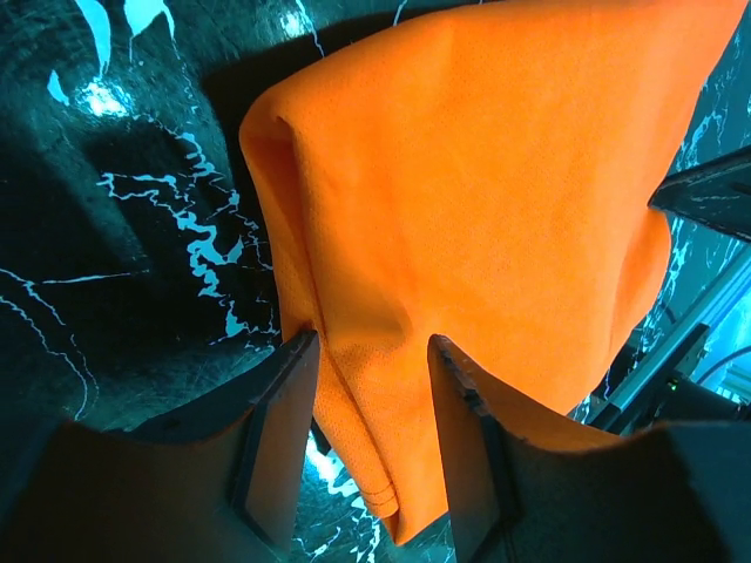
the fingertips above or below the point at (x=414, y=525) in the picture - Above
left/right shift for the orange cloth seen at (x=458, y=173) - Right: 2.8 centimetres
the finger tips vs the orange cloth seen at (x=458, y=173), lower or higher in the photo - Lower
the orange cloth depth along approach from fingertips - 4.1 centimetres
